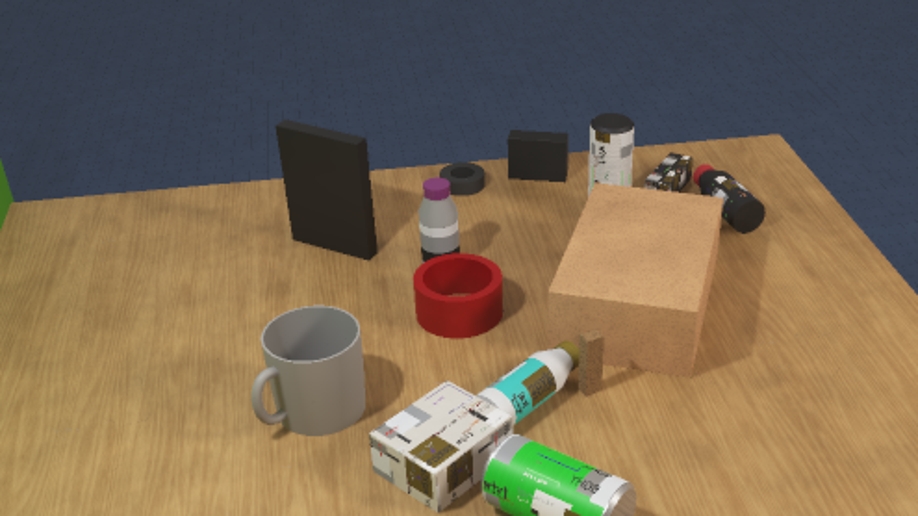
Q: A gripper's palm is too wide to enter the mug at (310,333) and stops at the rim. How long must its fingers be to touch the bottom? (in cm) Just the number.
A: 8.5
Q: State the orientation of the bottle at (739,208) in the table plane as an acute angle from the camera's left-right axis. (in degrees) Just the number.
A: 72
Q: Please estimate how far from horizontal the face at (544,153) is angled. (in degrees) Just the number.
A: 90
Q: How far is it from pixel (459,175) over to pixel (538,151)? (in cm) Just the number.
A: 11.3
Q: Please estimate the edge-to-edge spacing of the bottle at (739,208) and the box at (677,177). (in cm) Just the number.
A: 1.3
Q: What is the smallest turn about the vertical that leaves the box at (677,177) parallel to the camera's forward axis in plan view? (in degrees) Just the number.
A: 32
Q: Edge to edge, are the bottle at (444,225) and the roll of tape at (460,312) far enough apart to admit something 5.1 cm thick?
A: No
